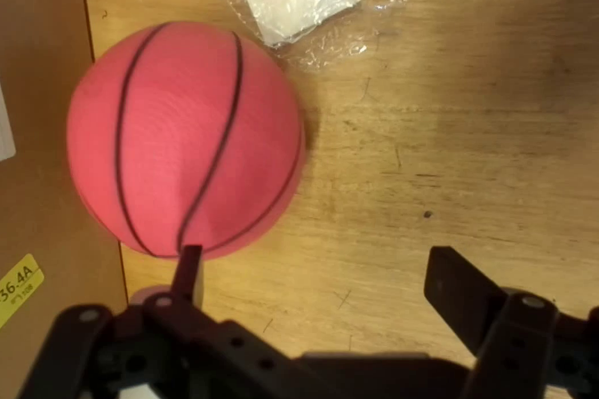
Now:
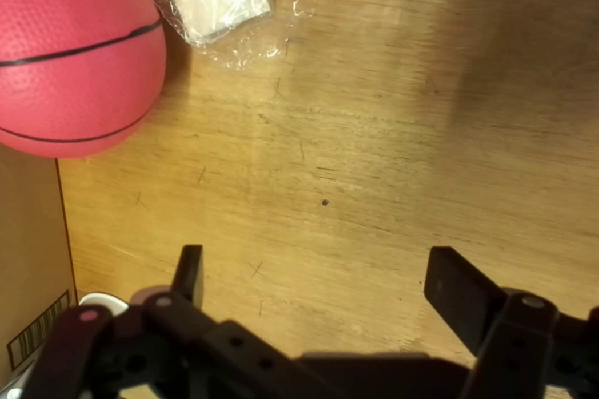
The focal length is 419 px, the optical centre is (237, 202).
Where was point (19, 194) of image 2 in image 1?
[78, 233]
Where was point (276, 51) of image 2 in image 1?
[364, 47]
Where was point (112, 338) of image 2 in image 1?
on the gripper
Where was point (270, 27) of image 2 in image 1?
[357, 21]
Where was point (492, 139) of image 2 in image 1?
out of view
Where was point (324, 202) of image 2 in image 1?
[427, 214]
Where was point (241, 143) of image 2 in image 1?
[324, 155]
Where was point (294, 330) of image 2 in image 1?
hidden
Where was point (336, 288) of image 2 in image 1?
hidden
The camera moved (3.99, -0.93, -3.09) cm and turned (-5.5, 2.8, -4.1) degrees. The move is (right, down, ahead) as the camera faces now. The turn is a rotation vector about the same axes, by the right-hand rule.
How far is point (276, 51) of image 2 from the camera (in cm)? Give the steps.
In image 1: (364, 47)
Lens distortion: small
With the camera's turn undone = (364, 47) rotated by (5.5, -2.8, 4.1) degrees = (359, 11)
Shift in x = 359 - 276 = 83 px
Pixels from centre = 359 - 237 = 122 px
Depth = (focal length * move right - pixels from centre * move ahead) / shift = (419 * 3.99 - 122 * (-3.09)) / 83 = (1671.81 - (-376.98)) / 83 = 2048.79 / 83 = 24.7 cm
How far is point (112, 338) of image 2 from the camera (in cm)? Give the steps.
In image 1: it moves with the camera, so can't triangulate
Depth: about 10.7 cm
